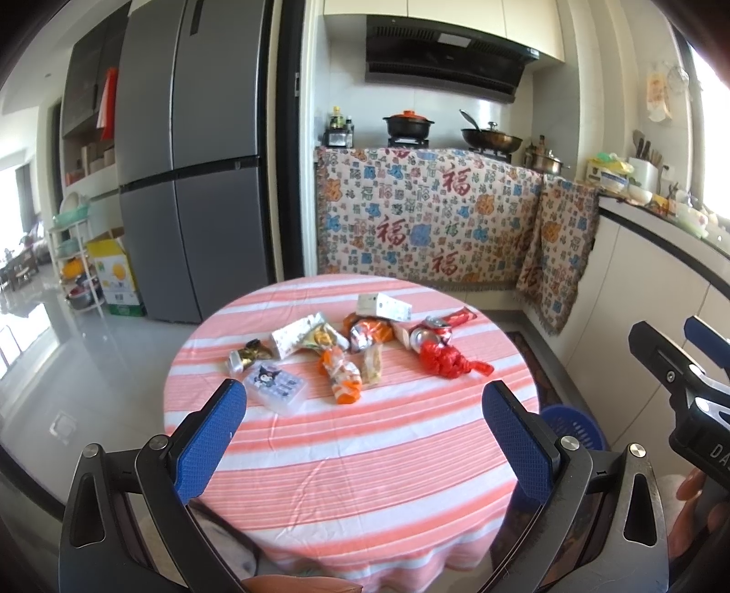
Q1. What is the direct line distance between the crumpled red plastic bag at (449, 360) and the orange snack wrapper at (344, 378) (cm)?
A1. 17.1

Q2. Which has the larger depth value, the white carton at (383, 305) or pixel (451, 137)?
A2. pixel (451, 137)

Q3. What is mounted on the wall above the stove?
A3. A black range hood is mounted above the stove.

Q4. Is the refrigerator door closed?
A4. Yes, the grey refrigerator's doors are all closed.

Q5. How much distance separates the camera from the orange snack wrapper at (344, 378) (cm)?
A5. 40.1

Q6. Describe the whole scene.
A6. This is a bright kitchen with a round table in the middle, covered by a pink and white striped cloth and scattered with packages and wrappers. Behind it are a large grey refrigerator and a cooking area with pans, with a counter along the right side. Black gripper jaws with blue pads reach in from the bottom, and part of another similar gripper is at the right.

